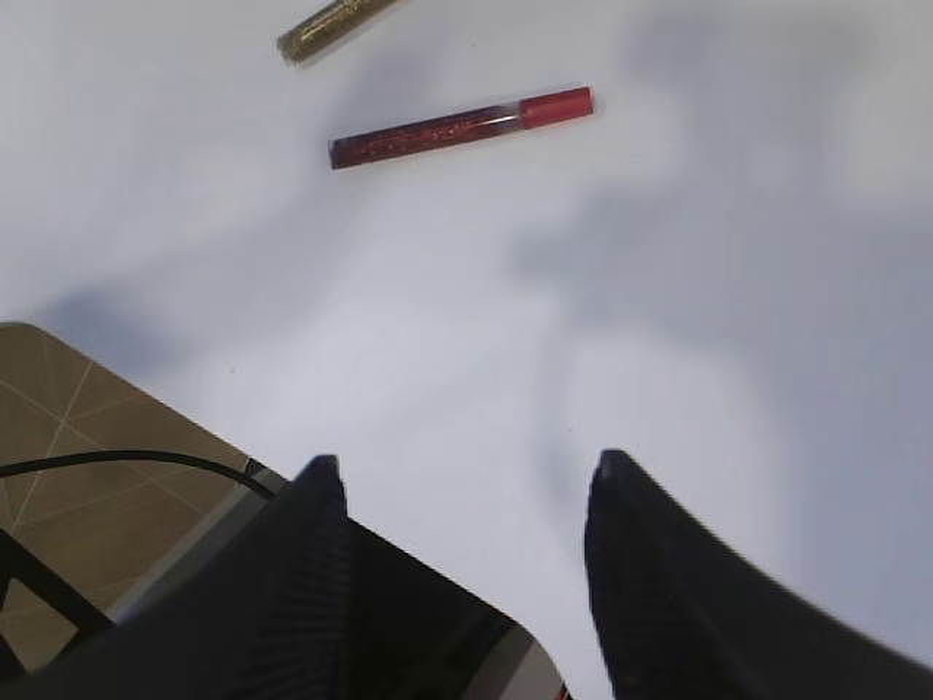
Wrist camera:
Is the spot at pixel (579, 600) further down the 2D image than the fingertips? yes
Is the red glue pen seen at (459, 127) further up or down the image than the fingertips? up
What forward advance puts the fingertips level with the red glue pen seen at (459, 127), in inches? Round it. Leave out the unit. 10
